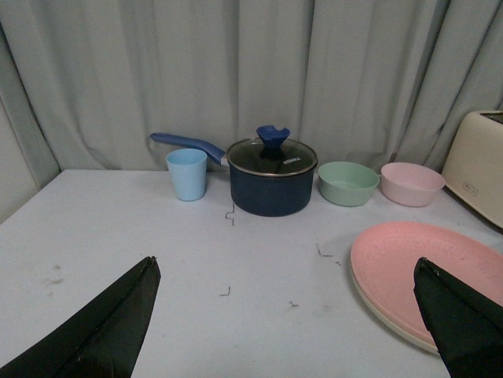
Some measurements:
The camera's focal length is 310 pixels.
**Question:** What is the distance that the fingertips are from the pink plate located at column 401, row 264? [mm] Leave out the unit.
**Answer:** 417

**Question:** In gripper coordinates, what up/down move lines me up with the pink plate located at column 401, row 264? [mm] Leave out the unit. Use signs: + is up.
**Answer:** -246

